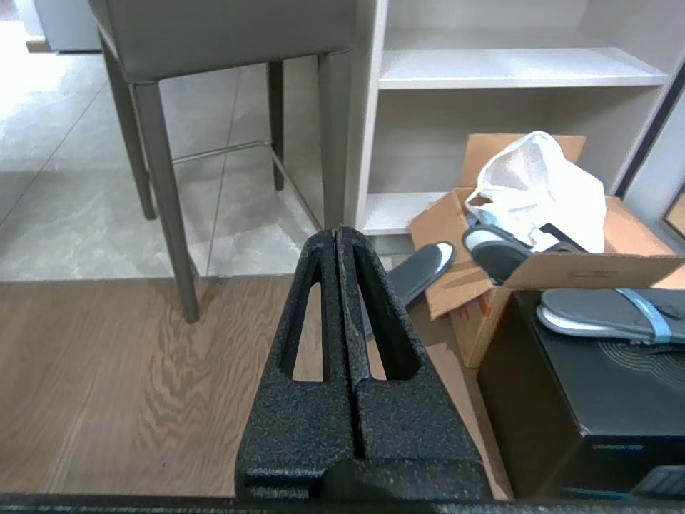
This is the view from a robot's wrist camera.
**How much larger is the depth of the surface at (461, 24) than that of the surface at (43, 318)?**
approx. 6.2 in

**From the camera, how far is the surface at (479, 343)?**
approx. 34.5 in

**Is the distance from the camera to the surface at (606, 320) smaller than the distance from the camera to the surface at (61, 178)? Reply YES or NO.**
YES

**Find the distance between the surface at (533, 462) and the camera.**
approx. 27.3 in

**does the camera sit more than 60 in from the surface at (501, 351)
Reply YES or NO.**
NO

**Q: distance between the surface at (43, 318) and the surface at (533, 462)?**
approx. 38.3 in

